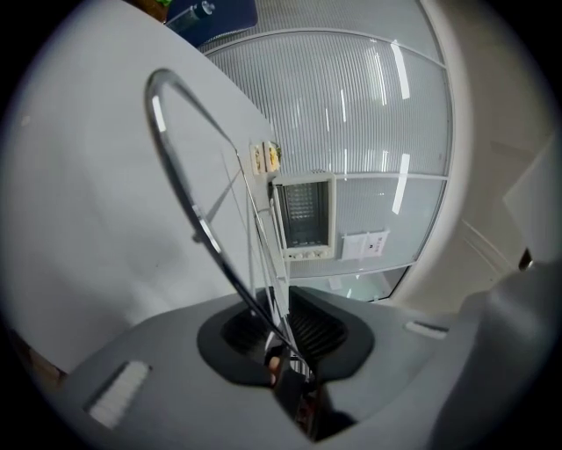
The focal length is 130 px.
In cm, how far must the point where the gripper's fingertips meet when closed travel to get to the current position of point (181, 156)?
17.8

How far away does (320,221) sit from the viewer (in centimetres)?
79.6

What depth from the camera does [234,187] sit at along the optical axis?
0.806 ft

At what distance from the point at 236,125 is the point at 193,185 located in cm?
21.5

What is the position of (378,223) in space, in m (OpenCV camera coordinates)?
(0.860, 0.003, 1.035)

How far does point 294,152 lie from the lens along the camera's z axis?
0.82 metres

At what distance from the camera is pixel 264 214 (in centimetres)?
43.7

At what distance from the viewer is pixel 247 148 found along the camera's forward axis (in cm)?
31.8

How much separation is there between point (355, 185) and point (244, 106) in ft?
2.89

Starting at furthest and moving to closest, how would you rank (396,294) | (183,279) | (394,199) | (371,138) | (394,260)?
(396,294) → (394,260) → (394,199) → (371,138) → (183,279)

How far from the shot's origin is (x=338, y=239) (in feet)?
3.77

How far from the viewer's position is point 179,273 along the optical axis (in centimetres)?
10.9

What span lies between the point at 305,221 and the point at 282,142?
53.7 cm

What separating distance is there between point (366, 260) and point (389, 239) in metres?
0.33

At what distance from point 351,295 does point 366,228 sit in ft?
4.77

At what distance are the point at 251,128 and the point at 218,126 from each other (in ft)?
0.69

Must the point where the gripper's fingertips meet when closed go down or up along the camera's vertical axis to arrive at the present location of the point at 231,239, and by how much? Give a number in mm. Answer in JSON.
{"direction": "up", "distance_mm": 25}

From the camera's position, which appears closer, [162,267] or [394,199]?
[162,267]

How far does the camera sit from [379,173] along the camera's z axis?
819 mm

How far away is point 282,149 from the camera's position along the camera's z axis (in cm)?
81.1

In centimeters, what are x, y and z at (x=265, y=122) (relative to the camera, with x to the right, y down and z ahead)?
(-8.7, -50.6, 56.6)

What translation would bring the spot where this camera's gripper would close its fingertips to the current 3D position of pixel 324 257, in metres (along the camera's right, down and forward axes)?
(0.199, 0.116, 0.523)

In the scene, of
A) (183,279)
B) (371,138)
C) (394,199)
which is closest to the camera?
(183,279)

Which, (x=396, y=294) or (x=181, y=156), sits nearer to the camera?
(x=181, y=156)

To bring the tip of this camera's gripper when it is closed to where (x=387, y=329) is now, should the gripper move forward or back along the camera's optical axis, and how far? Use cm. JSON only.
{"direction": "back", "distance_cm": 7.0}

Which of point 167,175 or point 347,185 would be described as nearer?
point 167,175

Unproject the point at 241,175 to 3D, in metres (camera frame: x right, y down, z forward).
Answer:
(-0.093, -0.109, 0.282)
